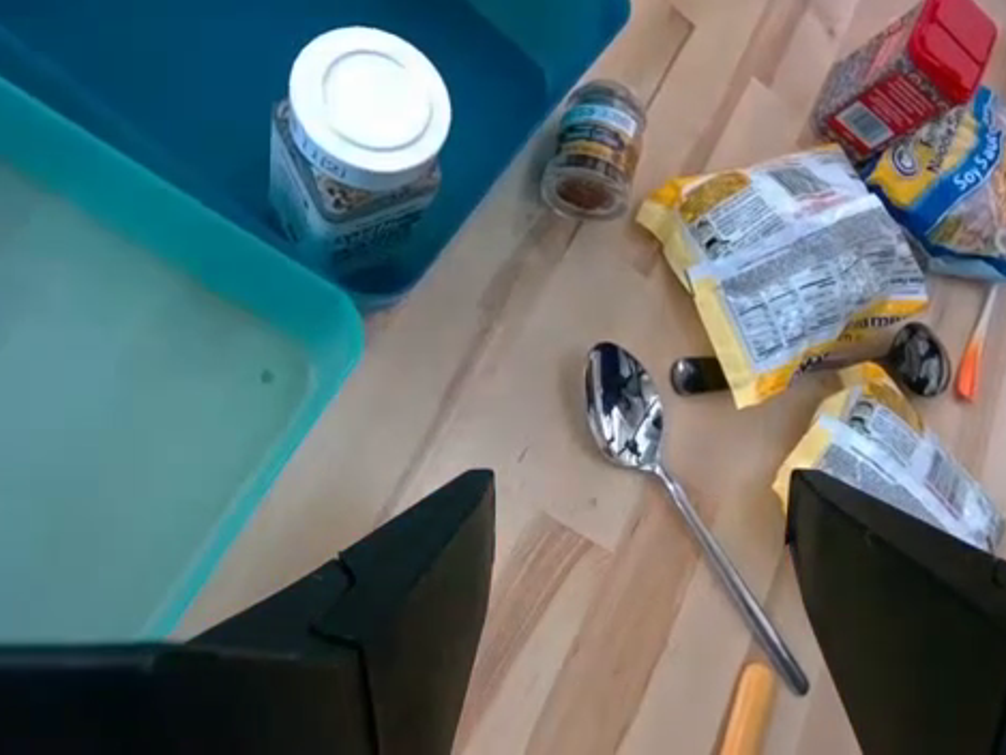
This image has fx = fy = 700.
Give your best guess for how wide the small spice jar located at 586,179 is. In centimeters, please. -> 3.7cm
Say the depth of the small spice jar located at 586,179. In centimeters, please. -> 31.2cm
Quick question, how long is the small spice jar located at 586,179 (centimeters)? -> 6.2cm
